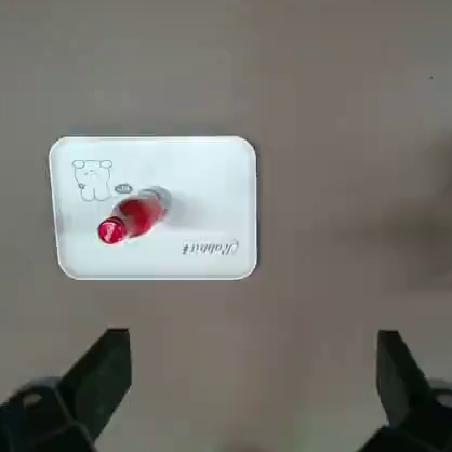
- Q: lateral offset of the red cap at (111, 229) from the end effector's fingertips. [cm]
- 18.1 cm left
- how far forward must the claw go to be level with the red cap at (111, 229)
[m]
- ~0.303 m
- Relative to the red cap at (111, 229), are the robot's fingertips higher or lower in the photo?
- lower
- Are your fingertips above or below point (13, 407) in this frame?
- above
